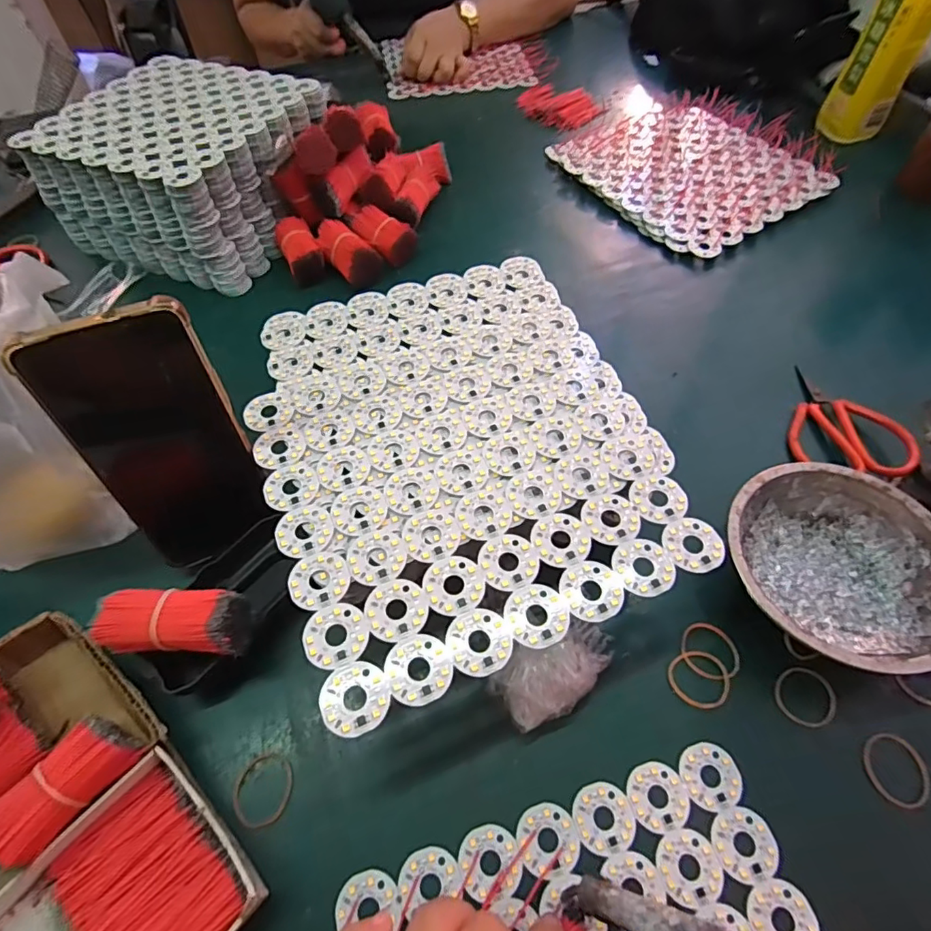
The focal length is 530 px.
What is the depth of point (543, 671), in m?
0.284
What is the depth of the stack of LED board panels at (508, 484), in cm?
32.8
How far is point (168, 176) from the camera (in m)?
0.499
